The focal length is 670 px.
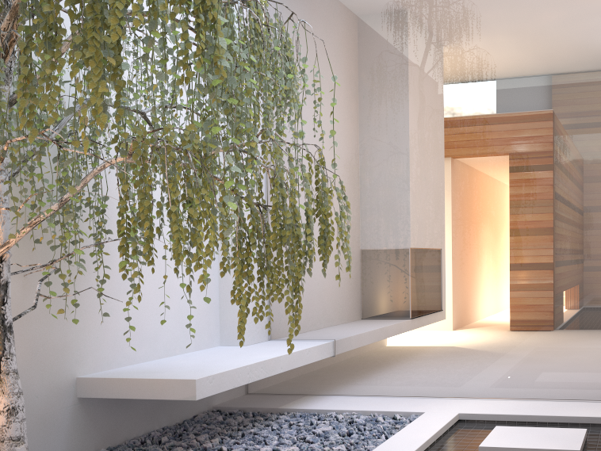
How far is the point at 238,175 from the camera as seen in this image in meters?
2.51

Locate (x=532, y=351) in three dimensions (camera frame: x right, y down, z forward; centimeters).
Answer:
(145, 79, 401)

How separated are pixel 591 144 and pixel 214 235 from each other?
2611 mm

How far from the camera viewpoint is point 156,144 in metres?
2.27

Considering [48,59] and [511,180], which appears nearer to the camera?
[48,59]

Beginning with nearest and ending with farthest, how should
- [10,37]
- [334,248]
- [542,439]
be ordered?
[10,37]
[542,439]
[334,248]

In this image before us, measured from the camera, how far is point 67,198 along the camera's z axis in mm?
2733

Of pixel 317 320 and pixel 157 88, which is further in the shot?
pixel 317 320

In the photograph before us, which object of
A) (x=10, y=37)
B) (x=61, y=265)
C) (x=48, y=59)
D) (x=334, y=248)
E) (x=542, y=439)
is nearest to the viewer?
(x=48, y=59)

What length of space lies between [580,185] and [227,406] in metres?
2.69

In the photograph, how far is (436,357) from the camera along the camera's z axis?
14.2 ft

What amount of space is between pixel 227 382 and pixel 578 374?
2076mm

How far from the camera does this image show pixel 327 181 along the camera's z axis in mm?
2679

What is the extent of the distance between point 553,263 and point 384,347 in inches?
50.2

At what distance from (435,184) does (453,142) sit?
0.29 metres

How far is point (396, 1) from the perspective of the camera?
4563 mm

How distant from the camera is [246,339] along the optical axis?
15.3 ft

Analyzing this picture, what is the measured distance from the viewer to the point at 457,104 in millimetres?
4331

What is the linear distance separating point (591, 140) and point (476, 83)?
845 millimetres

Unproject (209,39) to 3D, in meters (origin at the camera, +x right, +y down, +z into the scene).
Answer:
(-0.26, -0.54, 2.18)

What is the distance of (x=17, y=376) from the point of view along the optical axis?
2.75 meters

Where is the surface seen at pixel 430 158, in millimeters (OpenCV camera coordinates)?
(830, -452, 4400)

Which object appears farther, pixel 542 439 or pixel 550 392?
pixel 550 392
